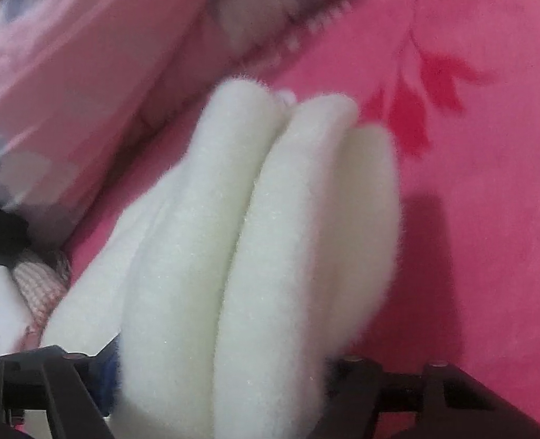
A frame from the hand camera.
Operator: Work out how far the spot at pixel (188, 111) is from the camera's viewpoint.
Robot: 0.533 metres.
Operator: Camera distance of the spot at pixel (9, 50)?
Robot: 0.330 metres.
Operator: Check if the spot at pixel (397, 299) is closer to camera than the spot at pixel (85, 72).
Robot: Yes.
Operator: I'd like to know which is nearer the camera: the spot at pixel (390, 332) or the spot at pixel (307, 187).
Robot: The spot at pixel (307, 187).
